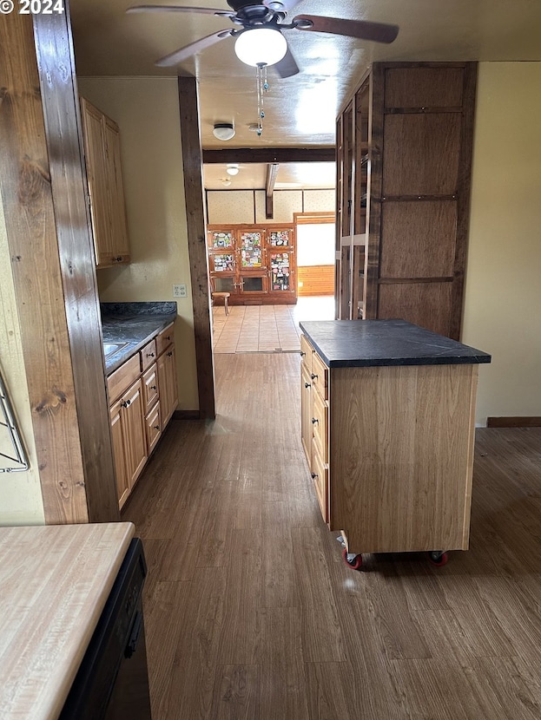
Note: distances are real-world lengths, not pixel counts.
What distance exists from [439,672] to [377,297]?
8.07 ft

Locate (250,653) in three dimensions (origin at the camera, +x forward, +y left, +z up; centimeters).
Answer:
(166, 7, -101)

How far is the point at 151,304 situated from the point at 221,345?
3135 mm

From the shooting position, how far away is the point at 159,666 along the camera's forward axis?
5.30 feet

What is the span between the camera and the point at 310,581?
203 centimetres

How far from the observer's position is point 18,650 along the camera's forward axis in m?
0.70

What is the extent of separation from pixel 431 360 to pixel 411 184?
1.98 metres

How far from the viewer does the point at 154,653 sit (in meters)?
1.67

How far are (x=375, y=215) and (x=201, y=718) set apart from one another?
3.05m

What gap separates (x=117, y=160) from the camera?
3554 mm

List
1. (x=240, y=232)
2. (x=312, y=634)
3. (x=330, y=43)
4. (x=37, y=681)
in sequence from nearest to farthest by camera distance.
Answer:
(x=37, y=681) < (x=312, y=634) < (x=330, y=43) < (x=240, y=232)

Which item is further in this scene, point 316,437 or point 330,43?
point 330,43

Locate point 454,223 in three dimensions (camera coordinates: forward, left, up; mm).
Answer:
(3459, -1313, 975)

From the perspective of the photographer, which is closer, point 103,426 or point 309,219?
point 103,426

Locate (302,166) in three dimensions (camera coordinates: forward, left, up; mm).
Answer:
(8393, -556, 3337)

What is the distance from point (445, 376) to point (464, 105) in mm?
2364

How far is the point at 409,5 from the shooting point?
251cm

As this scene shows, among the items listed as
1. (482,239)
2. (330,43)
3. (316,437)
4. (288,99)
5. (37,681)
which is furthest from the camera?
(288,99)

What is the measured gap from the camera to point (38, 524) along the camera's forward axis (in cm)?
106

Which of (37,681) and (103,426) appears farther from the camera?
(103,426)

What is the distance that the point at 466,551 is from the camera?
2207 mm

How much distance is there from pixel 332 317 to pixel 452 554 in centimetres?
699

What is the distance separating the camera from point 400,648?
5.49 ft
